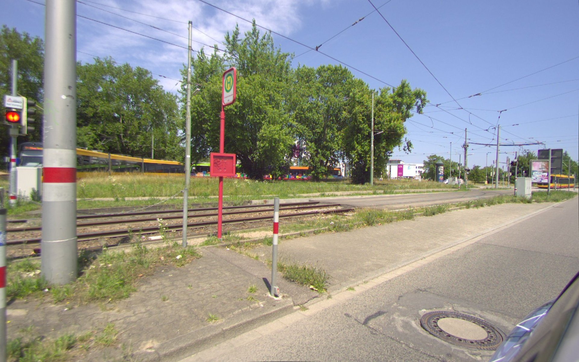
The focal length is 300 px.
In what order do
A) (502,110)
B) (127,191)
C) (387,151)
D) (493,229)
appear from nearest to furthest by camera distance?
(493,229) → (127,191) → (502,110) → (387,151)

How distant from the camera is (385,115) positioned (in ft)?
113

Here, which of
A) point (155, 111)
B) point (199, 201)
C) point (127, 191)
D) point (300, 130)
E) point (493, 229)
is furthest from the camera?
point (155, 111)

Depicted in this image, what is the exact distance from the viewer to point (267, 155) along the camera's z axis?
41.4 m

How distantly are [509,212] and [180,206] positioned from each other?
1474 cm

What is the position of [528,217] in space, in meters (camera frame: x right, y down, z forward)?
(9.78, 1.57, 12.07)

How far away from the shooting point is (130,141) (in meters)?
66.2

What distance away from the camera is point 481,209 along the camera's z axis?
1428 cm

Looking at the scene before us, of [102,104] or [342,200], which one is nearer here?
[342,200]

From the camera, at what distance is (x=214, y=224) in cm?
873

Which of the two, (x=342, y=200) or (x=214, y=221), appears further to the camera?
(x=342, y=200)

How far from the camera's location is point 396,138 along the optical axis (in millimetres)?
41228

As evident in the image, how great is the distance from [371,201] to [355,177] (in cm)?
2362

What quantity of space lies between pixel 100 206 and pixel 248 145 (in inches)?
1063

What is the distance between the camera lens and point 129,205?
10886mm

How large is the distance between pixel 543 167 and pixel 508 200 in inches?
394

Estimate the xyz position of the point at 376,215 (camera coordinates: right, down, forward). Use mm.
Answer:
(2697, 1093, 8874)

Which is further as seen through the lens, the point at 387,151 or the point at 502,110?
the point at 387,151

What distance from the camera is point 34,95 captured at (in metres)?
52.8

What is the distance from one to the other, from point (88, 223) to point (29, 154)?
2148 cm

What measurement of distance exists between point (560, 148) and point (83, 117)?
246 ft

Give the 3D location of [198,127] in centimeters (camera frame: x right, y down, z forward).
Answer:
(-1151, -634, 3963)

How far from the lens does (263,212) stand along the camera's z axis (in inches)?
468
